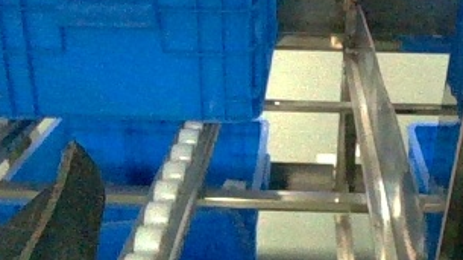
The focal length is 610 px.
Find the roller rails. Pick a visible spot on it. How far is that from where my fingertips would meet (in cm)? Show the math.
Where the fingertips would meet: at (360, 180), depth ≈ 10.0 cm
Roller rails: at (160, 219), depth ≈ 54.1 cm
Forward = object depth - fingertip depth = 54.1 - 10.0 = 44.1 cm
Right of the fingertips ≈ -13.9 cm
Down from the fingertips ≈ 13.5 cm
Distance = √(forward² + right² + down²) = √(44.1² + (-13.9)² + 13.5²) = 48.2 cm
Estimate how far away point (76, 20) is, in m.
0.65
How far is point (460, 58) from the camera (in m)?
0.28
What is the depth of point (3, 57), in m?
0.67
